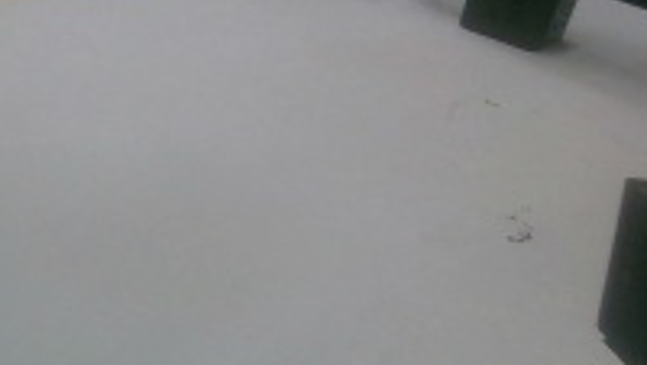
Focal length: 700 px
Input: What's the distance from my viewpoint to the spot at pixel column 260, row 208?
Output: 26.6 centimeters
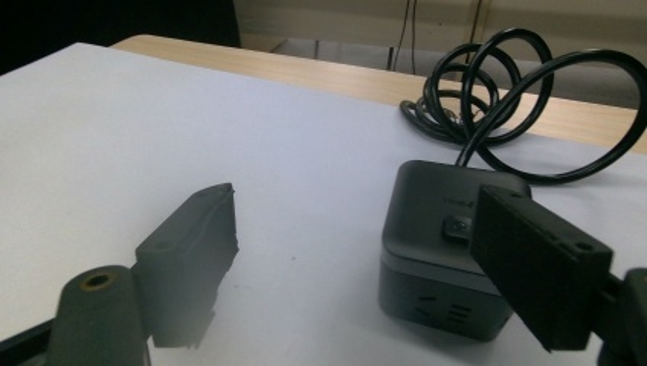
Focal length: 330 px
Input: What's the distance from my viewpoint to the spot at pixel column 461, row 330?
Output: 15.5 centimeters
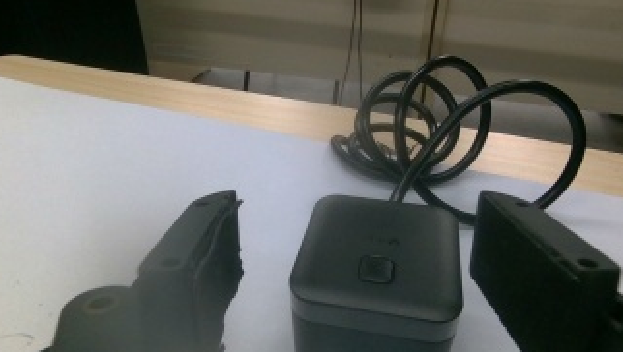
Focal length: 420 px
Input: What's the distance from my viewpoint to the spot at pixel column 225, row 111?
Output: 42.1 centimeters
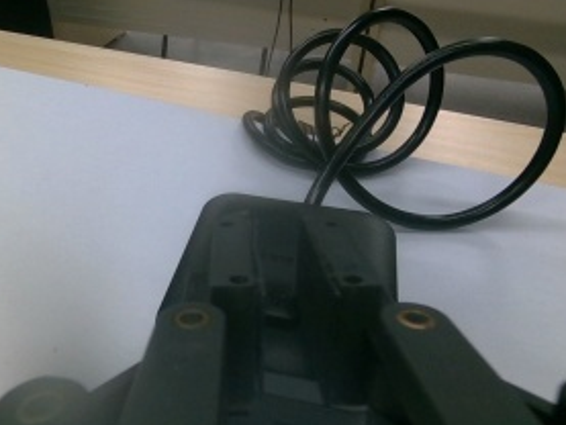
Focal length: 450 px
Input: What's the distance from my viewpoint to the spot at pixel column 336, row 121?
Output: 28.9 centimeters
